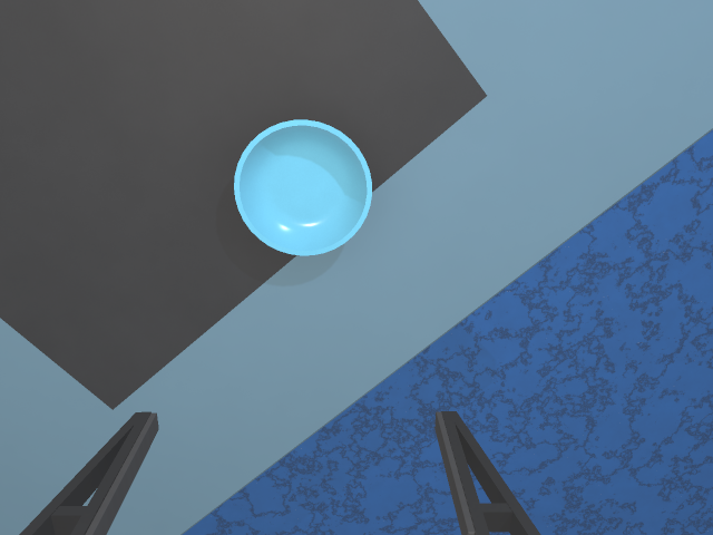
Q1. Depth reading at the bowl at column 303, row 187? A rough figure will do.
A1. about 32 cm

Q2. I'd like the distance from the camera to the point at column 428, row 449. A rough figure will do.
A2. about 150 cm

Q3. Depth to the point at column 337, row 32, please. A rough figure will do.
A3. about 30 cm

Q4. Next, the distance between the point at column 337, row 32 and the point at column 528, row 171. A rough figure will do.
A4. about 14 cm

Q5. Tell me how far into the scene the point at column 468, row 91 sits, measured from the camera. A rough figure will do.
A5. about 31 cm

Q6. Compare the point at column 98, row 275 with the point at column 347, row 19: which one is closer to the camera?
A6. the point at column 347, row 19

